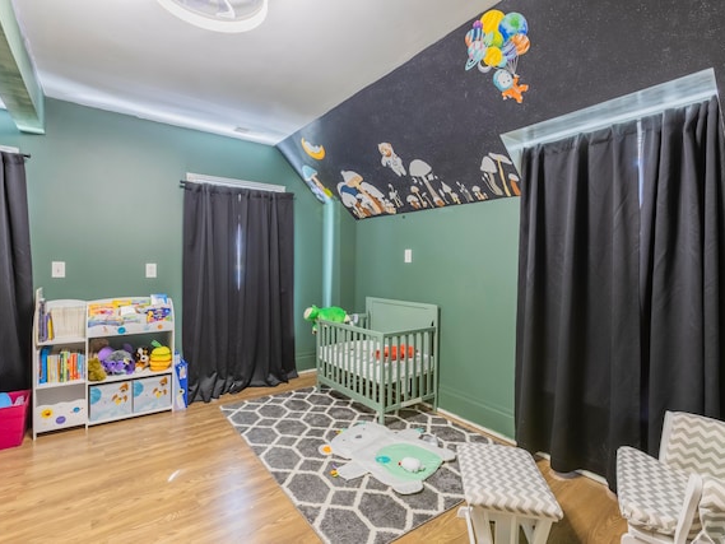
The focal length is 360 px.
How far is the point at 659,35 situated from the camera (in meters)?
1.40

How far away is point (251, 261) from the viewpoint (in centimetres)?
346

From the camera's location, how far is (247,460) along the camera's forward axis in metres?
2.22

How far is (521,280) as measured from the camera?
2.34 metres

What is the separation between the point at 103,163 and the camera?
2893 mm

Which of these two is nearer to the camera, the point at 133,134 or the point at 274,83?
the point at 274,83

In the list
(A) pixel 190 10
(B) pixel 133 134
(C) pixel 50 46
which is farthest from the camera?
(B) pixel 133 134

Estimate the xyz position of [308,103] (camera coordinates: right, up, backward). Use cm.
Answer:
(-39, 123, -266)

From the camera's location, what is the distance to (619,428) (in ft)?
6.18

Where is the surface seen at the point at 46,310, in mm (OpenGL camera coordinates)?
(-2208, -267, -2547)

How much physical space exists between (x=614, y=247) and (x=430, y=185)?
4.49 ft

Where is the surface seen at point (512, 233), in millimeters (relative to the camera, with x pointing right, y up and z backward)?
(1034, 263, -2500)

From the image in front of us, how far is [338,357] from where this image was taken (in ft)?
10.1

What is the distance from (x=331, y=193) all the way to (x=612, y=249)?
2556mm

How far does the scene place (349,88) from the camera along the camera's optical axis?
7.93 ft

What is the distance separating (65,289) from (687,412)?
156 inches

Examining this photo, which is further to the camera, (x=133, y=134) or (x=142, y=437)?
(x=133, y=134)

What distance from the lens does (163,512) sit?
5.78 ft

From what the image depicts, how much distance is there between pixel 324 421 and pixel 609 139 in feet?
8.41

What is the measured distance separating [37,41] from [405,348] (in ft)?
9.42

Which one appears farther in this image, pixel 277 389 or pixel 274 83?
pixel 277 389

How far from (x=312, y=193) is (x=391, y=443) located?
2.61 metres

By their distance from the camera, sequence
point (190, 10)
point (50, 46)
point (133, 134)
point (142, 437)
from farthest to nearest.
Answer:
1. point (133, 134)
2. point (142, 437)
3. point (50, 46)
4. point (190, 10)
